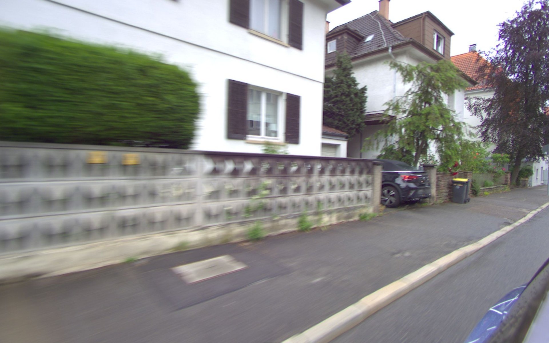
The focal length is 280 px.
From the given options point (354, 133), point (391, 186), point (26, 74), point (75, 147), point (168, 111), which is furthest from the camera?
point (354, 133)

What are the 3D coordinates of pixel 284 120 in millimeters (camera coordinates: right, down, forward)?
(462, -1536, 9505)

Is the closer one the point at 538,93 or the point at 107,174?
the point at 107,174

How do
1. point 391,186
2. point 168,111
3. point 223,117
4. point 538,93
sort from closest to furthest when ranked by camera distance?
point 168,111 → point 223,117 → point 391,186 → point 538,93

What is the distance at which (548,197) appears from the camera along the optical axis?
1456 centimetres

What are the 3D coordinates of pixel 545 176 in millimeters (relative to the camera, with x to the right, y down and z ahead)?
(26992, 764, 27871)

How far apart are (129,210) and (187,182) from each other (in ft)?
2.87

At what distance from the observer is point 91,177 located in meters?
3.46

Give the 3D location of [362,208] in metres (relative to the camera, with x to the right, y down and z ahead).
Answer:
(2.31, 0.99, 7.20)

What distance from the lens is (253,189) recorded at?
16.5ft

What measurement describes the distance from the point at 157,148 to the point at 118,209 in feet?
3.02

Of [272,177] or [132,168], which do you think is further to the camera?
[272,177]

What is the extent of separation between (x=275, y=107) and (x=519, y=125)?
68.5 feet

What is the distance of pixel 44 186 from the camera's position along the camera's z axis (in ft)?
10.5

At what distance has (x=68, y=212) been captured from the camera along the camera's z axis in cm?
332

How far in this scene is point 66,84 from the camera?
3157mm

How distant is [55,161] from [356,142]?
15842 millimetres

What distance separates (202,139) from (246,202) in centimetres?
324

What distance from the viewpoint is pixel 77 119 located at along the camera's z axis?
327 centimetres

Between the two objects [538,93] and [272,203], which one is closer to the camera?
[272,203]

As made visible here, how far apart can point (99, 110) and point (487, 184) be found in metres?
18.3

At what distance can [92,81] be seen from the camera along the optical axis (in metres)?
3.31

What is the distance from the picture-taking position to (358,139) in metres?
17.0
